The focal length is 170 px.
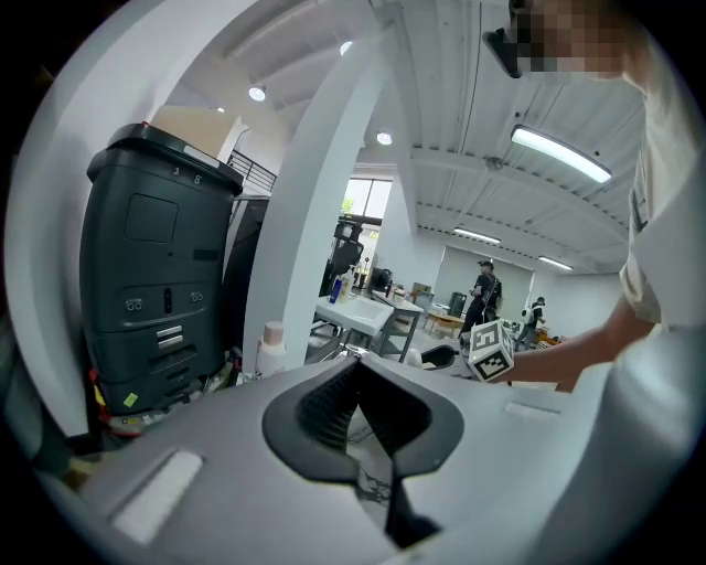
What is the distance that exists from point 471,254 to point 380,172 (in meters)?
4.080

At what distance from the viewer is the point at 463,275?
4.681 meters

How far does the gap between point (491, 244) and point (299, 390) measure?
6061 mm

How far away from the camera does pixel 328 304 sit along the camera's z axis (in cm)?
110.7

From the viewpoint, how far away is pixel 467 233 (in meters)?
3.461

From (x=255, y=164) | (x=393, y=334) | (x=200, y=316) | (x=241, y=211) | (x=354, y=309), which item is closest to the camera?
(x=200, y=316)

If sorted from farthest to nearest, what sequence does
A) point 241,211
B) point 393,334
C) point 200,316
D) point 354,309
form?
point 393,334 → point 354,309 → point 241,211 → point 200,316

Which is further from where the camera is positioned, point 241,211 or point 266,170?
point 266,170

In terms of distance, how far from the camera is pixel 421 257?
4993 mm

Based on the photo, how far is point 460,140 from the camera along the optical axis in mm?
1407

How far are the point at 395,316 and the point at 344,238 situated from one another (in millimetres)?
980

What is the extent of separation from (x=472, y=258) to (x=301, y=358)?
5595 millimetres

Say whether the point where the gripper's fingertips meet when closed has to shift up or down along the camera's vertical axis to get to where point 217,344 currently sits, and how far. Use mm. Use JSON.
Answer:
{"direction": "down", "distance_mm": 249}

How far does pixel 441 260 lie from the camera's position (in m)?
4.864

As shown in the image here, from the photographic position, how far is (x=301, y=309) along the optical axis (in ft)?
2.168

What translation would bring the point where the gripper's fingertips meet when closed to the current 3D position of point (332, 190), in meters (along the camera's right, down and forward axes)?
(-0.093, -0.406, 0.500)

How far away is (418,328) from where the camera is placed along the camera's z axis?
3.712 m

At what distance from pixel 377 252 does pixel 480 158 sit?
404.0cm

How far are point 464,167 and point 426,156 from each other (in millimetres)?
520

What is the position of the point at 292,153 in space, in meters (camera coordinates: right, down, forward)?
(-0.253, -0.519, 0.570)

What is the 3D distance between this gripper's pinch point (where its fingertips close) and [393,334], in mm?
1962

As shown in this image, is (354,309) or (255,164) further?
(255,164)

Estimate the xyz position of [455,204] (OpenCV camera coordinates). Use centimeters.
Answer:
(210.4, -156.1, 299.7)

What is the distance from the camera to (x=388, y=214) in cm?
526.3

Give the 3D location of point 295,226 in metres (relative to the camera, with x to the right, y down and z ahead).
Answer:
(-0.207, -0.185, 0.551)

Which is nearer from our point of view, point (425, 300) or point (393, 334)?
point (393, 334)

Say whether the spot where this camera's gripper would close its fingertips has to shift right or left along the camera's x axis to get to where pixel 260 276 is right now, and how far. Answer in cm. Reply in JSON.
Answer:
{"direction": "left", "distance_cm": 38.1}
